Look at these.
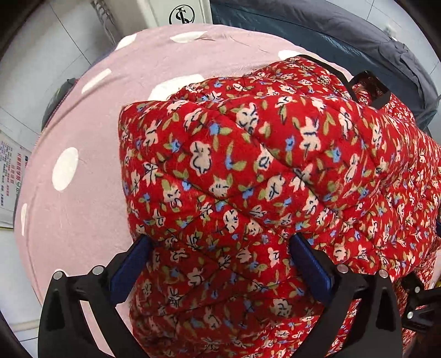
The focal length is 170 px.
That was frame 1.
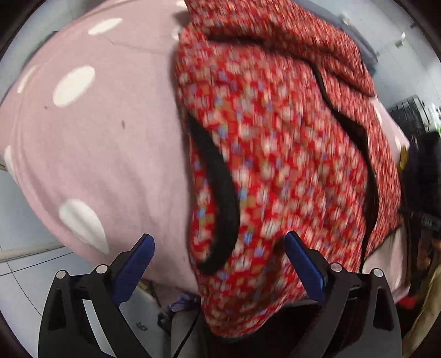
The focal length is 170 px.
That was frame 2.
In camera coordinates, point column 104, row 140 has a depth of 150 mm.
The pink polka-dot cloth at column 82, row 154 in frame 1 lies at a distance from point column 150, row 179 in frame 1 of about 192 mm.
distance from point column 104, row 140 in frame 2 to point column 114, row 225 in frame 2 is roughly 92 mm
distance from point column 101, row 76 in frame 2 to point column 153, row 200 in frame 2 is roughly 199 mm
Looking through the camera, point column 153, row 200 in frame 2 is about 152 mm away.
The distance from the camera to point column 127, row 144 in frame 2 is 155 mm.
